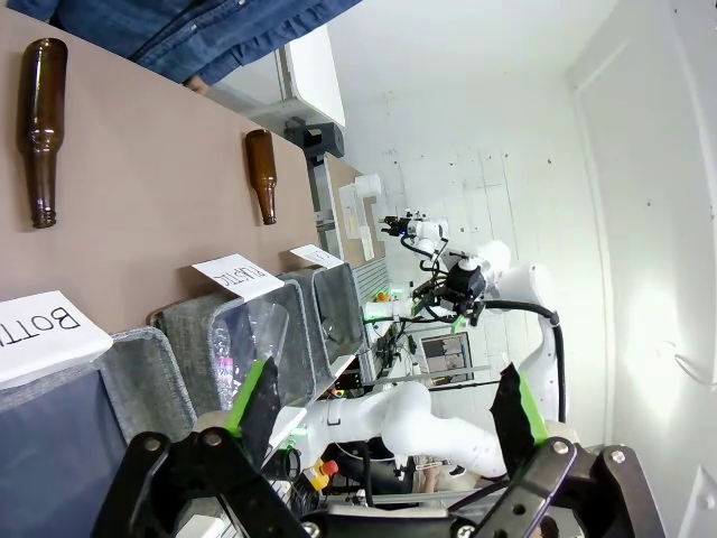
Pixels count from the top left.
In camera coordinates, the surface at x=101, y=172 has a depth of 0.41 m.
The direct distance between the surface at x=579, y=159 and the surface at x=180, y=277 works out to 3.24 m.
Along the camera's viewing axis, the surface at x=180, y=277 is 0.55 m out.
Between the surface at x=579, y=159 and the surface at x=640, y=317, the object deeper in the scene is the surface at x=579, y=159.
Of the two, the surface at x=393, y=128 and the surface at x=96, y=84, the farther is the surface at x=393, y=128.
